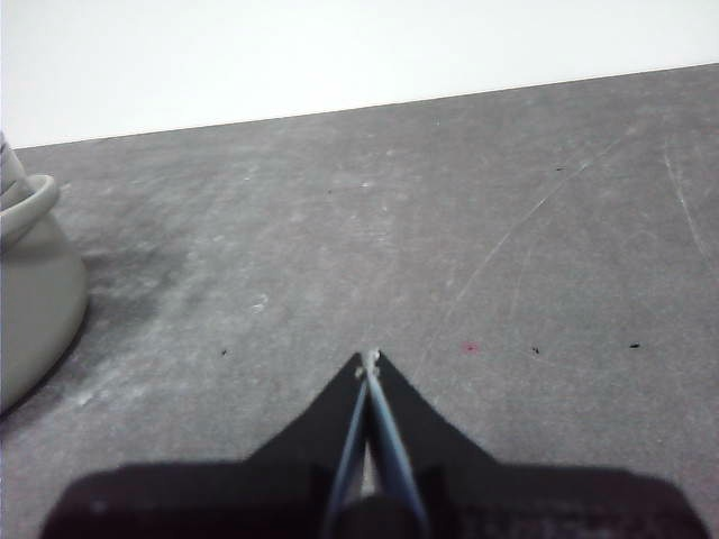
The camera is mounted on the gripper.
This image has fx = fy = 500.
Q: Checking: how far is the spot at <125, 163> from my camera right now?
A: That's 0.70 m.
Q: distance from the spot at <443, 199> to the spot at <181, 312>?
A: Somewhere around 0.25 m.
Q: Calculate the distance from the spot at <291, 69> to the spot at <684, 455>.
A: It comes to 0.69 m.
Q: Give me the range from the camera to the spot at <291, 69>.
A: I'd say 0.74 m.
